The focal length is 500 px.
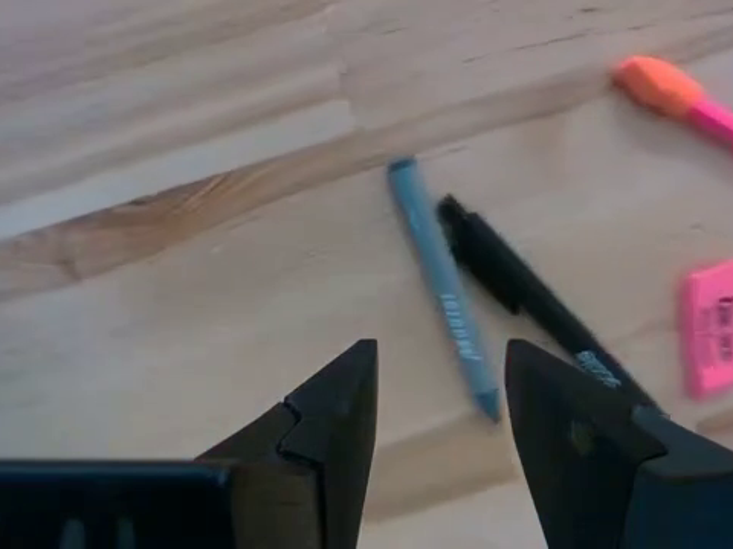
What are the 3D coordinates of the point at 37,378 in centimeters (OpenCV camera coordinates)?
(-8.8, 2.8, 13.9)

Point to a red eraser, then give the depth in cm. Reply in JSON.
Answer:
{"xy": [715, 324], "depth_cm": 16.1}

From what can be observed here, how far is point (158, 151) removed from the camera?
0.130 m

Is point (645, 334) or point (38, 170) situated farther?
point (645, 334)

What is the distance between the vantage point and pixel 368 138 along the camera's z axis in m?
0.136

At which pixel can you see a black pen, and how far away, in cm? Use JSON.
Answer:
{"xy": [536, 310], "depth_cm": 15.0}

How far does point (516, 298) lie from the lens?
149 millimetres

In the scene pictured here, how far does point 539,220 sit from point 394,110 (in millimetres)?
55

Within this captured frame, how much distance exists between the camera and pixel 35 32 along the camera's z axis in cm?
12.1

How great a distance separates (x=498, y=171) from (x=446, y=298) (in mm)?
40

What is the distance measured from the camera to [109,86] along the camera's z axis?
125mm

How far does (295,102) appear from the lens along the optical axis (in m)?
0.132

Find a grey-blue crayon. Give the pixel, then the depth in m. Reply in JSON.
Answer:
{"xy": [442, 293], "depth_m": 0.146}

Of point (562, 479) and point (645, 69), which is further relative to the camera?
point (645, 69)

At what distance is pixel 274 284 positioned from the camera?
0.141 metres

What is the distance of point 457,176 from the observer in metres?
0.141

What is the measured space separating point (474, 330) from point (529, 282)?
0.072 ft

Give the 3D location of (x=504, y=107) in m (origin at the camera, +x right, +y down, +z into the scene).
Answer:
(0.040, -0.048, 0.139)

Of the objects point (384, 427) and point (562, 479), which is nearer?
point (562, 479)

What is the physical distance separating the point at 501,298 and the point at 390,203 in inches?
1.78
